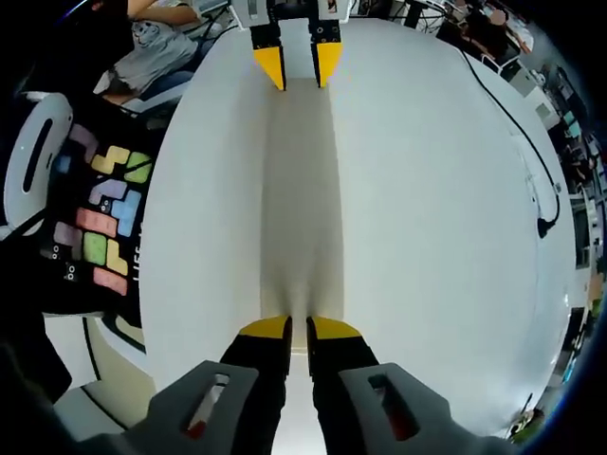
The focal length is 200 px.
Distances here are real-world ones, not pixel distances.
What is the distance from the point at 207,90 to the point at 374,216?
0.255 metres

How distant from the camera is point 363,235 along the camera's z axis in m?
0.157

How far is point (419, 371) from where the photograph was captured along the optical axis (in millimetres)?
129

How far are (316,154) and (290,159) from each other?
0.065 feet

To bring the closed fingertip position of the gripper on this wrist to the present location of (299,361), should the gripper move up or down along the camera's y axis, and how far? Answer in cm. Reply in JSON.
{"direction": "down", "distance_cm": 5.6}

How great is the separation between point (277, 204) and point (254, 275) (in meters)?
0.060

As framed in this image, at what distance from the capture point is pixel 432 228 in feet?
0.513

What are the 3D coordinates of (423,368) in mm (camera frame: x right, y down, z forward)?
(118, 138, 130)

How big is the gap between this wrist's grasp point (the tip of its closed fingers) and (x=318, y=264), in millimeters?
30

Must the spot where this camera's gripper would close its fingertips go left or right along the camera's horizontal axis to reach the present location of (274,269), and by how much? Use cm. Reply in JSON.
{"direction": "left", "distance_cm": 2.9}

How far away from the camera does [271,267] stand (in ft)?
0.426

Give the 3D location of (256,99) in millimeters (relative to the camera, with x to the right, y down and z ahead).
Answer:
(-50, -143, 189)

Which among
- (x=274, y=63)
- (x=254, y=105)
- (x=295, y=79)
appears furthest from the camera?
(x=254, y=105)

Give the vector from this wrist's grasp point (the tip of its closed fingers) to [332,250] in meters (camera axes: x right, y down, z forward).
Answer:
(0.009, -0.039, 0.004)

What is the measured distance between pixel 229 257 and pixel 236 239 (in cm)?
1.6

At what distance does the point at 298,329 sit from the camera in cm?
11.8

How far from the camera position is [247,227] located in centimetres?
16.0

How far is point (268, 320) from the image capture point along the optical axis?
9.5 centimetres

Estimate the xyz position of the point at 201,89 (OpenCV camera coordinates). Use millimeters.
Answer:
(-135, -185, 200)

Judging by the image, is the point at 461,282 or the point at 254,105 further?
the point at 254,105

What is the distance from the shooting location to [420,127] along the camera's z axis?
179 mm

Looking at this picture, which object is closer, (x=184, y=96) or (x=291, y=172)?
(x=291, y=172)

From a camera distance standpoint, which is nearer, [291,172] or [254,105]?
[291,172]

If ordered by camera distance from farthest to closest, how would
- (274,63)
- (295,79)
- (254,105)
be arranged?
(254,105) > (295,79) > (274,63)

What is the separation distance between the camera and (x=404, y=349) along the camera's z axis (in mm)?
136

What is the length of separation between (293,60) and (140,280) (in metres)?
0.328

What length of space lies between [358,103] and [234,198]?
0.544ft
